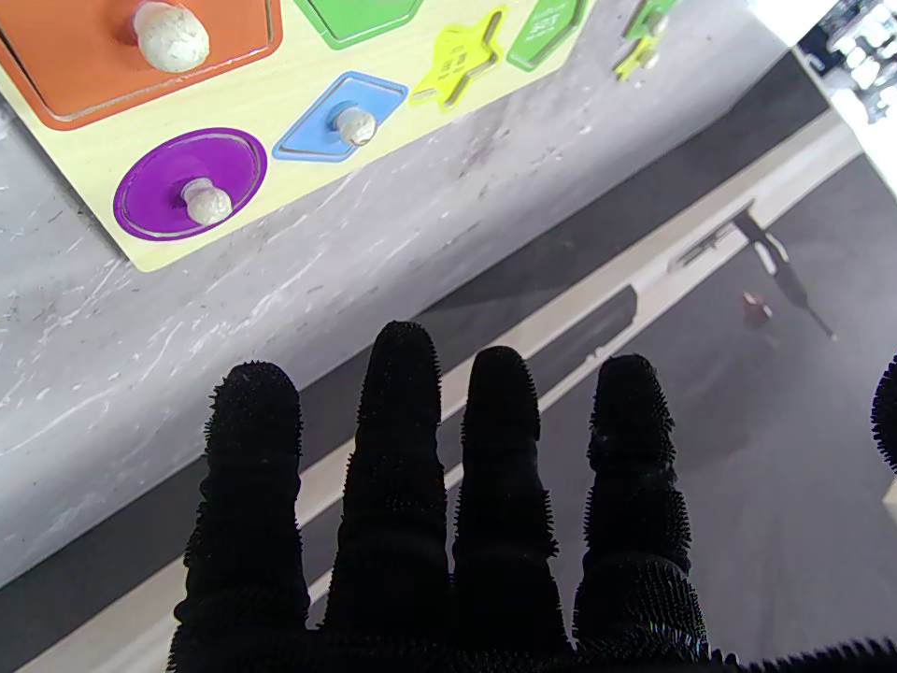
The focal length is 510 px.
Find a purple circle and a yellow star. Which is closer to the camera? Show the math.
Purple circle: pixel (219, 155), depth ≈ 15.8 cm
Yellow star: pixel (468, 50), depth ≈ 20.4 cm
Depths: 15.8 < 20.4
Closer: purple circle
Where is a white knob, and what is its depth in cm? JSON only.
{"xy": [169, 29], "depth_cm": 10.6}
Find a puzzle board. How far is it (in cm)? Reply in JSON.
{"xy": [193, 127], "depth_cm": 14.3}
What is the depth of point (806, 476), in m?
0.705
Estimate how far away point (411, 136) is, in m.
0.229
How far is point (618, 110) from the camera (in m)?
0.439
